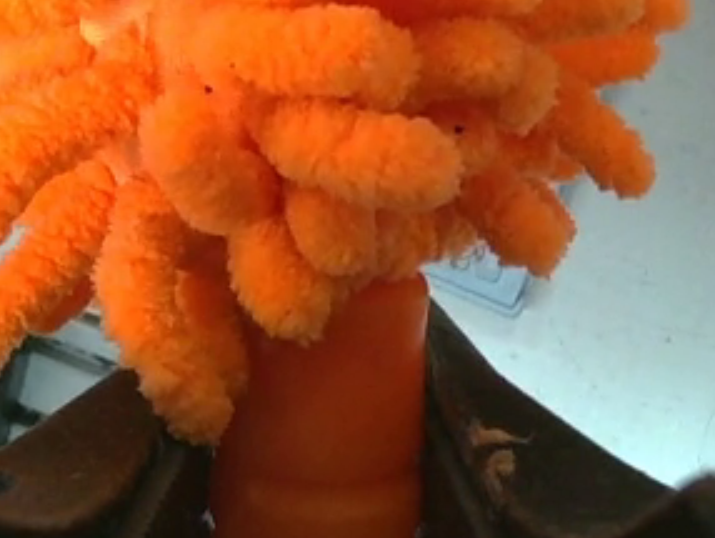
The distance between the camera and point [421, 76] comes out to 97 mm.
A string stretched from point [148, 364] to point [553, 36] would measure 55 mm.
Of point [553, 36] and point [631, 211], the one farther from the camera is point [631, 211].
The actual distance between point [631, 211] and point [126, 441] is close to 265 mm.
Point [228, 344] appears at a camera distance of 102 mm.
The segment joining point [148, 93] and point [228, 344] has a length of 26 mm.
The estimated depth of point [126, 441] from the camera is 88 mm.
The range from the camera to point [148, 93] is 97 mm.
